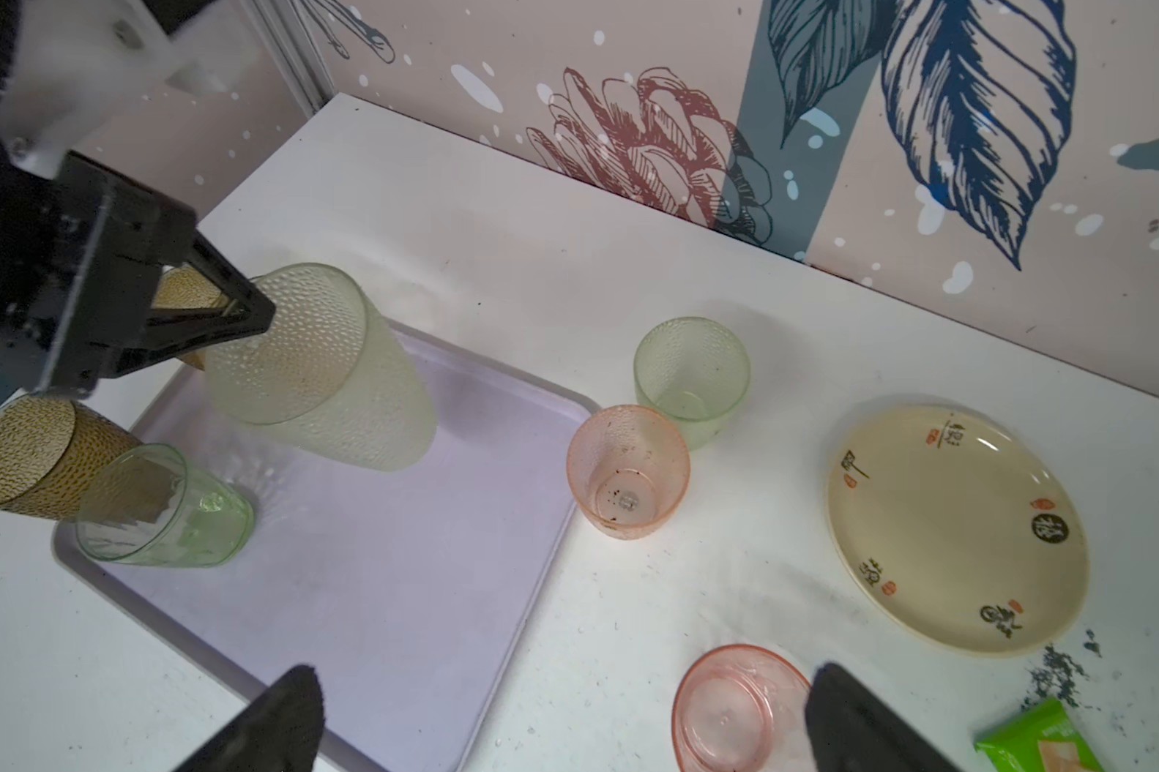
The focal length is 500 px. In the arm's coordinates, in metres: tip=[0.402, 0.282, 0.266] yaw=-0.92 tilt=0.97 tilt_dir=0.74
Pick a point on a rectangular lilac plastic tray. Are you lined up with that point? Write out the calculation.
Rectangular lilac plastic tray: pixel (380, 583)
Spot straight below the gripper: (610, 692)
Offset right in the picture ≈ -0.162 m
Offset up in the picture ≈ 0.066 m
Picture right, in the arm's axes = (cos(yaw), sin(yaw)) = (cos(-0.92), sin(-0.92)) = (0.606, -0.796)
Picture up, in the arm's axes = (-sin(yaw), cos(yaw)) = (0.796, 0.606)
Move = offset right * picture right + offset up * picture up = -0.162 * (0.606, -0.796) + 0.066 * (0.796, 0.606) = (-0.046, 0.169) m
Target = tip + move = (0.402, 0.282) + (-0.046, 0.169) = (0.356, 0.451) m
Distance to move = sqrt((-0.046)^2 + 0.169^2) = 0.175 m
Lined up (within 0.02 m)? 0.175 >= 0.02, so no
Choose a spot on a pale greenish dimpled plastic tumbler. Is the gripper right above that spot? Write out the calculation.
Pale greenish dimpled plastic tumbler: pixel (184, 510)
Spot straight below the gripper: (610, 692)
Offset right in the picture ≈ -0.264 m
Offset up in the picture ≈ 0.096 m
Picture right, in the arm's axes = (cos(yaw), sin(yaw)) = (cos(-0.92), sin(-0.92)) = (0.606, -0.796)
Picture up, in the arm's axes = (-sin(yaw), cos(yaw)) = (0.796, 0.606)
Move = offset right * picture right + offset up * picture up = -0.264 * (0.606, -0.796) + 0.096 * (0.796, 0.606) = (-0.084, 0.268) m
Target = tip + move = (0.402, 0.282) + (-0.084, 0.268) = (0.318, 0.550) m
Distance to move = sqrt((-0.084)^2 + 0.268^2) = 0.281 m
Lined up (within 0.02 m)? 0.281 >= 0.02, so no
